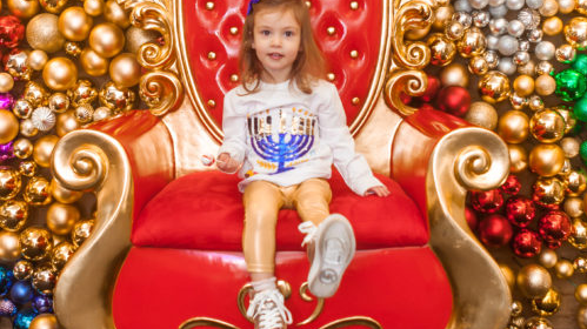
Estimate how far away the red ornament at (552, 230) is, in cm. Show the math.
Edge pixels: (554, 208), (554, 248)
Physical size ≈ 14.0 cm
Size in the image = 248 - 208 = 40 px
Focal length ≈ 650 px
Distance = focal length · physical size / size in the image = 650 · 14.0 / 40 = 227.5 cm
